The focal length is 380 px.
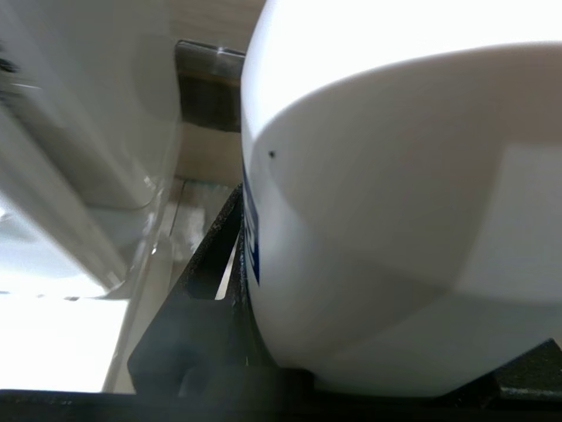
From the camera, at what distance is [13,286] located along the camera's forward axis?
32.7 centimetres

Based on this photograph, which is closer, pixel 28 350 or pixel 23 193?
pixel 23 193

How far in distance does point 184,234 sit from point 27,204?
64.9 cm

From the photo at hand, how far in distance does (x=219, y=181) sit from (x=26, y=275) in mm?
598

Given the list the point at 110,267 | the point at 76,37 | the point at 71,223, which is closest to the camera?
the point at 76,37

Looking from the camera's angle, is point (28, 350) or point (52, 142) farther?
point (28, 350)

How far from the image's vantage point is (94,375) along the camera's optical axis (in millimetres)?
348

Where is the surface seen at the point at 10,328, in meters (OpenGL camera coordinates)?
(-0.248, -0.108, -0.353)

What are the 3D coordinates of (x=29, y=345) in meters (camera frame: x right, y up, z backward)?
(-0.229, -0.123, -0.350)

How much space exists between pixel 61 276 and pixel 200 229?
0.56 meters

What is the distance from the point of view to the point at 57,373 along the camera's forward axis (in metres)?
0.34

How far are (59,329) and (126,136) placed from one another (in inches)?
7.67

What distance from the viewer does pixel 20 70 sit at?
0.607 feet

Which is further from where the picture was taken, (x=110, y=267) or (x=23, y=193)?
(x=110, y=267)

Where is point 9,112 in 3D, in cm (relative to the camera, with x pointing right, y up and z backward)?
(-14.7, 5.3, -20.9)

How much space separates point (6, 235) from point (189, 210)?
0.64 meters

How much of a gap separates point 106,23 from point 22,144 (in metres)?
0.09

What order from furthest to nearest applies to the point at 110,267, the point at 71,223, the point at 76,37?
the point at 110,267, the point at 71,223, the point at 76,37

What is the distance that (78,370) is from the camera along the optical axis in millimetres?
348

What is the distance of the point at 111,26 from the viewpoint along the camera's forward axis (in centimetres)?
24.3

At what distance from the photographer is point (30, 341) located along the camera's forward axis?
1.154ft

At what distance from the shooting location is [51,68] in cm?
19.3

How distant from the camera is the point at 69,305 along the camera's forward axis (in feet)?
1.20
